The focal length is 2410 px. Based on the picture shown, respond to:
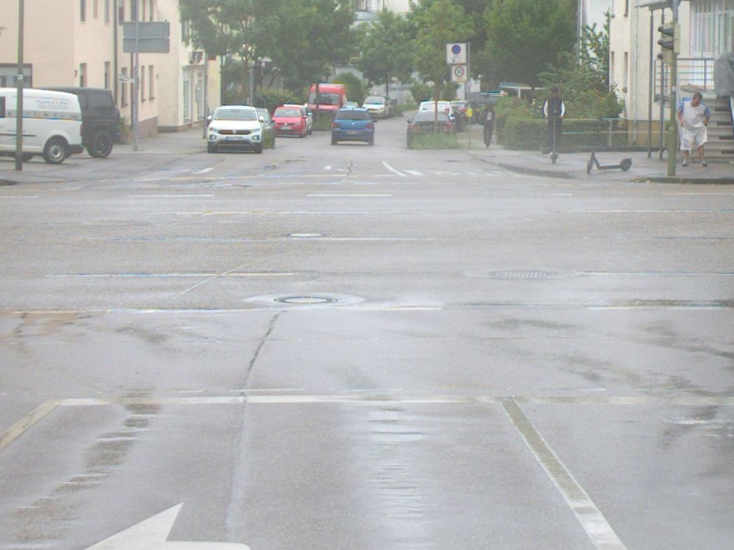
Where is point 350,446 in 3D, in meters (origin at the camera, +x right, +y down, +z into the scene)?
(-0.09, 0.93, 13.12)

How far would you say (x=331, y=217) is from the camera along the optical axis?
35410 mm

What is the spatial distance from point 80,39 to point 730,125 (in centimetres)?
3179

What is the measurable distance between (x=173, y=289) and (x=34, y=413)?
11.3 metres

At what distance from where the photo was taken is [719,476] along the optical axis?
11815 millimetres

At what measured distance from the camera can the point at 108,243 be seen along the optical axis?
31581 mm

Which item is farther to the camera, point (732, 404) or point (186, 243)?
point (186, 243)

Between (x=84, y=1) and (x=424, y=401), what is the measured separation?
63896 millimetres

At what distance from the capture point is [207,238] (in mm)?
32308

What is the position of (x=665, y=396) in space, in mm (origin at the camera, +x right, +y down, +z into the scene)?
(1960, 791, 15833)

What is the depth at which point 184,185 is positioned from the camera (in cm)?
4153

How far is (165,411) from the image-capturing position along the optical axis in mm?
15373

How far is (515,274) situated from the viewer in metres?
27.8

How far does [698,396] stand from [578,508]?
17.8 feet

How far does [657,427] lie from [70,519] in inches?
181

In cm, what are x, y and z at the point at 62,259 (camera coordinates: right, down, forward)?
(-374, -19, 2959)

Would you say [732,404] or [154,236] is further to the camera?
[154,236]

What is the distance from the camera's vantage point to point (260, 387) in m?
16.7

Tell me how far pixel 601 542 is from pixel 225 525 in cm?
158

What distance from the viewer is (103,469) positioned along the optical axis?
12142 millimetres
